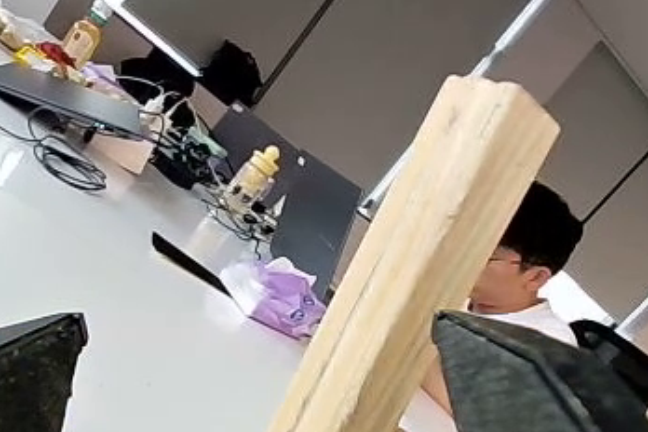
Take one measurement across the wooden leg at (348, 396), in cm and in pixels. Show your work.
Real span ≈ 3.2 cm
Endpoints: (299, 370), (396, 422)
Span in pixels = √((396 − 299)² + (422 − 370)²) = 110 px
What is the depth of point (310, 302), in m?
0.750
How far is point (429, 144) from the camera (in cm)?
15.8
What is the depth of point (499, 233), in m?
0.151
